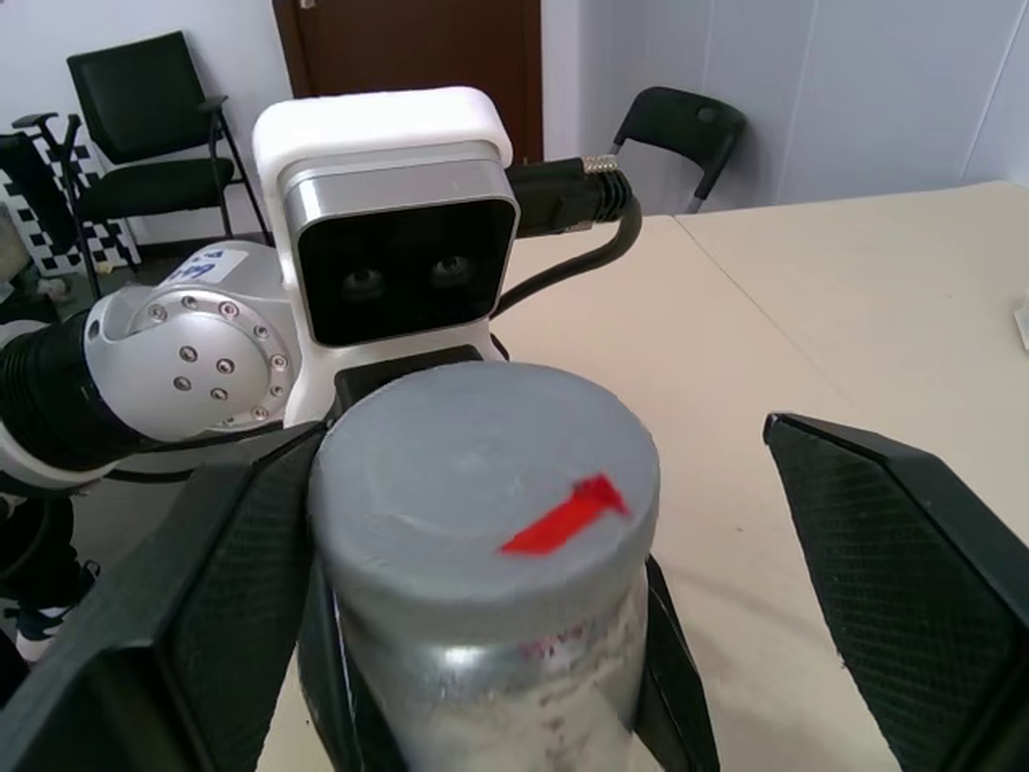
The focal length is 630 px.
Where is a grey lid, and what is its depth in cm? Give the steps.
Pixel: (459, 454)
Edge pixels: (309, 501), (656, 501)
Size in the image = 656 - 309 = 347 px
Physical size ≈ 4.5 cm
Depth = focal length × physical size / size in the image = 630 × 4.5 / 347 = 8.2 cm
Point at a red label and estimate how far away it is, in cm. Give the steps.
Pixel: (595, 494)
Edge pixels: (500, 549), (618, 491)
Size in the image = √((618 - 500)² + (549 - 491)²) = 131 px
Physical size ≈ 1.6 cm
Depth = focal length × physical size / size in the image = 630 × 1.6 / 131 = 7.7 cm
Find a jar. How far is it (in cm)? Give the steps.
Pixel: (484, 497)
Edge pixels: (325, 566), (642, 566)
Size in the image = 642 - 325 = 317 px
Physical size ≈ 3.9 cm
Depth = focal length × physical size / size in the image = 630 × 3.9 / 317 = 7.8 cm
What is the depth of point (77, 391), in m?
0.213
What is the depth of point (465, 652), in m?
0.073
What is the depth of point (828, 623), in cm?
8.4
